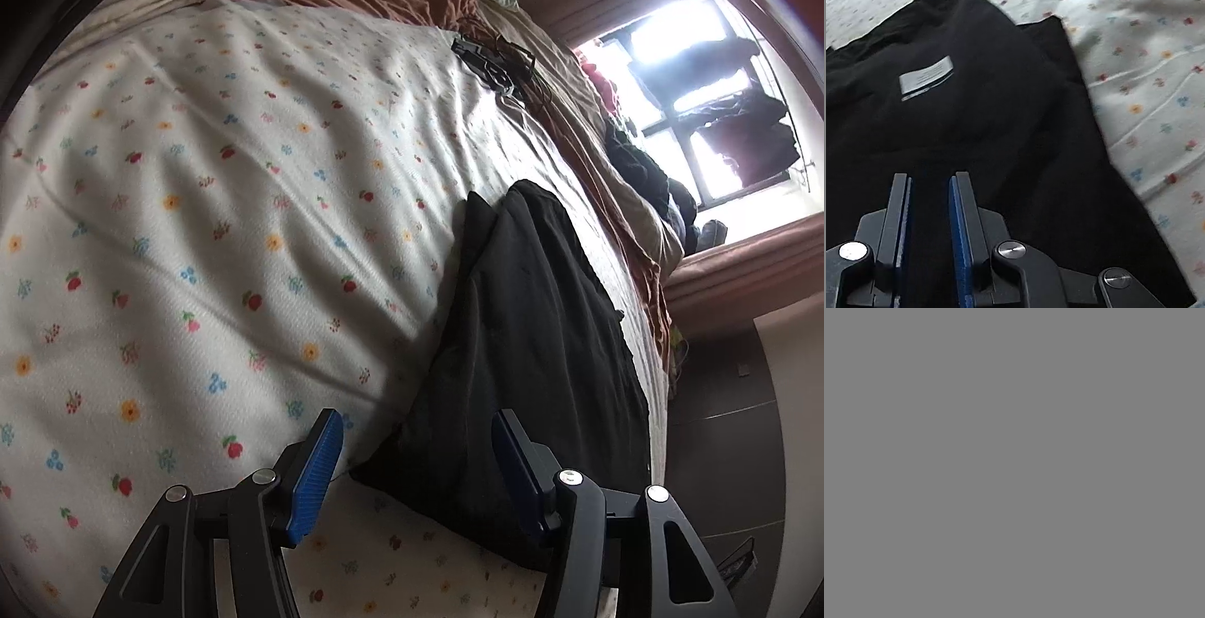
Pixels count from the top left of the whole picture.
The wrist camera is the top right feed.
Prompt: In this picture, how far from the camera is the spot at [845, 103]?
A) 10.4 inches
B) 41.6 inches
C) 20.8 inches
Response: A

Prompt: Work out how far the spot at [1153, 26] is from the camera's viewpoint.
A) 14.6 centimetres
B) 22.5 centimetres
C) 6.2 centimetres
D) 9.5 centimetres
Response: B

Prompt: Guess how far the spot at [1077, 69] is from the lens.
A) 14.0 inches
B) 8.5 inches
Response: B

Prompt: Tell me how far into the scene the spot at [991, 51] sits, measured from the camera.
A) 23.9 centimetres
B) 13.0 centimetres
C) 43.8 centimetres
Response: A

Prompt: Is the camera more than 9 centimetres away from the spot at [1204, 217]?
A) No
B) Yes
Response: B

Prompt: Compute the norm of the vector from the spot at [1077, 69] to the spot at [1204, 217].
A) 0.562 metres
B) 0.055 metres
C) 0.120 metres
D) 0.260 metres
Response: C

